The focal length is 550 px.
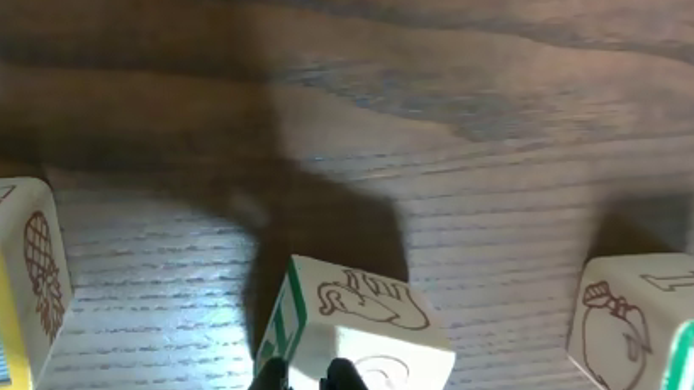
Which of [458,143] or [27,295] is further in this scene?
[458,143]

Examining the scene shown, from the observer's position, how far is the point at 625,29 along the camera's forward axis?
125mm

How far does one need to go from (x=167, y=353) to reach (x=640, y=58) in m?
0.12

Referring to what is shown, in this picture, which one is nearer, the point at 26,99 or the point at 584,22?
the point at 26,99

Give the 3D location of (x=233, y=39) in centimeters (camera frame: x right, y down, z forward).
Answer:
(-2.2, -3.0, 10.4)

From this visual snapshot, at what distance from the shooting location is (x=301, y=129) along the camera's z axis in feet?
0.37

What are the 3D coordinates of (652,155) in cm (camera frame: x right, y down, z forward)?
(7.3, -1.0, 13.7)

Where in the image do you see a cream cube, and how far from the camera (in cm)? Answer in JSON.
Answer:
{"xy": [362, 351], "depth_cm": 9.9}

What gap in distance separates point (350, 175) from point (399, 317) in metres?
0.03

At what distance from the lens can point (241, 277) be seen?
120 mm

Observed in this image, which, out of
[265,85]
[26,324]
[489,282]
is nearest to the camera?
[26,324]

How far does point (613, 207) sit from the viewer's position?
139 millimetres

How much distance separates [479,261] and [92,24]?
9.8 centimetres

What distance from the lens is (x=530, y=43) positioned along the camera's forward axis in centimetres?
12.0

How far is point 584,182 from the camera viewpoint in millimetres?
135

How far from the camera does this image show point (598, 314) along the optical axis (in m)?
0.14

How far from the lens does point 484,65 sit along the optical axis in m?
0.12

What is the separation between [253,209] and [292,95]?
0.03 metres
